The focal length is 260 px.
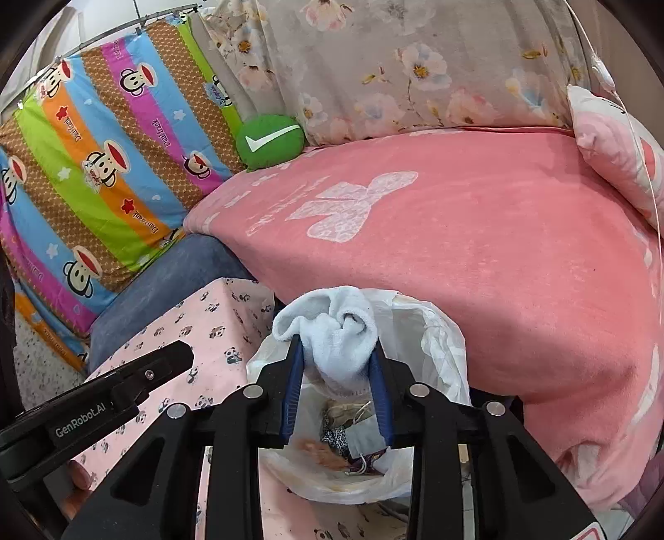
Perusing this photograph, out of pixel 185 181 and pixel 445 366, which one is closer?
pixel 445 366

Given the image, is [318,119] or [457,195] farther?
[318,119]

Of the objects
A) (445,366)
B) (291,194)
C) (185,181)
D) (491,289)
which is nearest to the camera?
(445,366)

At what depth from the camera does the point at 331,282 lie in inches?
16.38

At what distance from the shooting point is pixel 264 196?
2.566 feet

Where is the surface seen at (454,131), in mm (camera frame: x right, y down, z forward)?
(391, -481, 669)

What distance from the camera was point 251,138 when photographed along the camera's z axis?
3.662 ft

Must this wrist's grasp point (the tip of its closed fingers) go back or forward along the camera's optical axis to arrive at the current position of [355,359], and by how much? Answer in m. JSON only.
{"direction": "back", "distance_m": 0.023}

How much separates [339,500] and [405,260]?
286mm

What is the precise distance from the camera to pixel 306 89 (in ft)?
2.921

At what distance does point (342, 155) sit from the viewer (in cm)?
83.9

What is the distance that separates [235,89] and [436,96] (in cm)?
99.7

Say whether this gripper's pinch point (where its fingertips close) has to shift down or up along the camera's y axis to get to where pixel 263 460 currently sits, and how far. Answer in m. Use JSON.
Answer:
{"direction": "down", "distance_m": 0.153}

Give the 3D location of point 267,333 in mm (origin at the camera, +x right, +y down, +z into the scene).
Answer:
(-165, 133, 616)

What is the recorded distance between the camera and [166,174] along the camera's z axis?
0.914 m

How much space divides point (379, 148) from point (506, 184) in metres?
0.495

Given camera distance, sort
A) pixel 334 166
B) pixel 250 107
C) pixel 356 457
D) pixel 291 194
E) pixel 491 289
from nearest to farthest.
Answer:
pixel 491 289 → pixel 356 457 → pixel 291 194 → pixel 334 166 → pixel 250 107

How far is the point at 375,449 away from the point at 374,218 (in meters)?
0.380

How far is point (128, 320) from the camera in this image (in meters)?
0.648

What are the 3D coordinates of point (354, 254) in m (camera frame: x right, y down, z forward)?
(0.030, -0.037, 0.379)

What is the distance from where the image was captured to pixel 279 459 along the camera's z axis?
0.684ft

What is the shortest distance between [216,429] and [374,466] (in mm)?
366

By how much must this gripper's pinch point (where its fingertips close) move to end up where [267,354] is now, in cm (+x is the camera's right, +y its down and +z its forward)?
(-8.6, 6.0, 18.4)

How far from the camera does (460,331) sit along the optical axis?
0.809 feet

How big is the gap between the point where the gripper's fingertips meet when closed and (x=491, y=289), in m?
0.211

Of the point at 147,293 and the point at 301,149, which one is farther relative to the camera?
the point at 301,149

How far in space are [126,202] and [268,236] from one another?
82.7 cm
